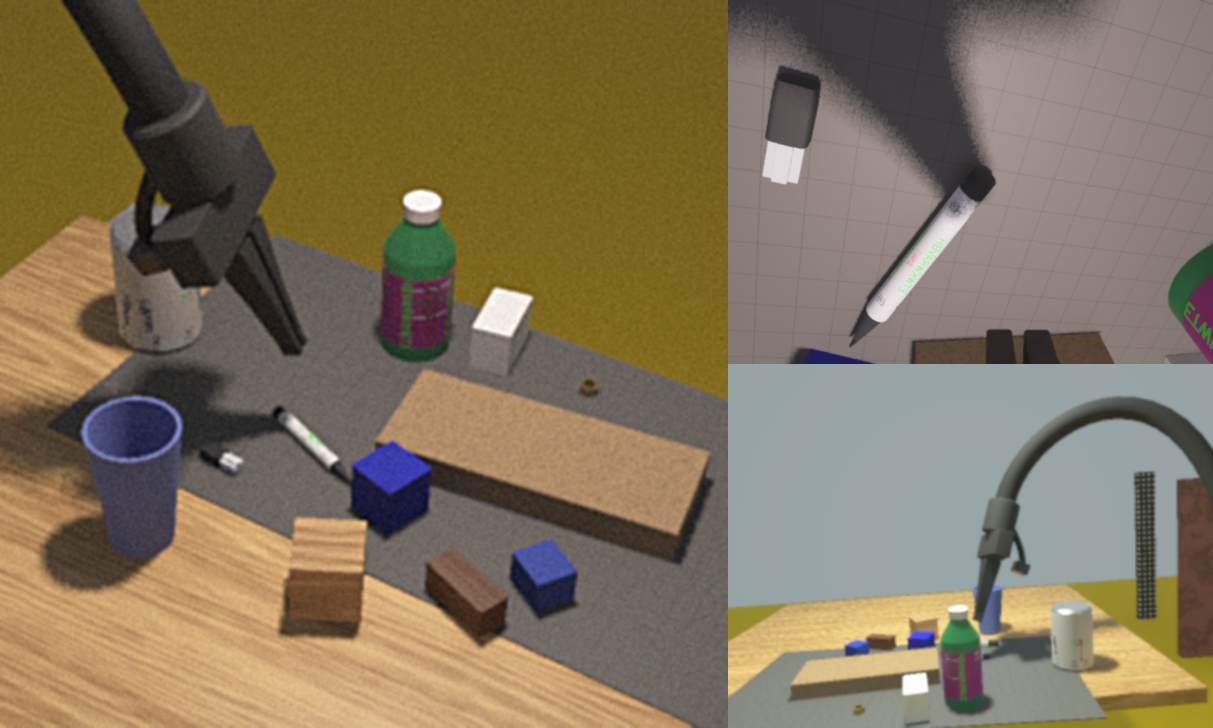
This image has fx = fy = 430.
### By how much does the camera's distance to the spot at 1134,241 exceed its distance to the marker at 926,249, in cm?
2.9 centimetres

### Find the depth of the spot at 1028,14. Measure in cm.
15.0 centimetres

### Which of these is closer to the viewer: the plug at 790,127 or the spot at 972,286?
the plug at 790,127

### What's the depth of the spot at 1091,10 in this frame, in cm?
15.3 centimetres

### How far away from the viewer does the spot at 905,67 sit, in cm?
15.3 centimetres

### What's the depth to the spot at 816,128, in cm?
15.9 centimetres

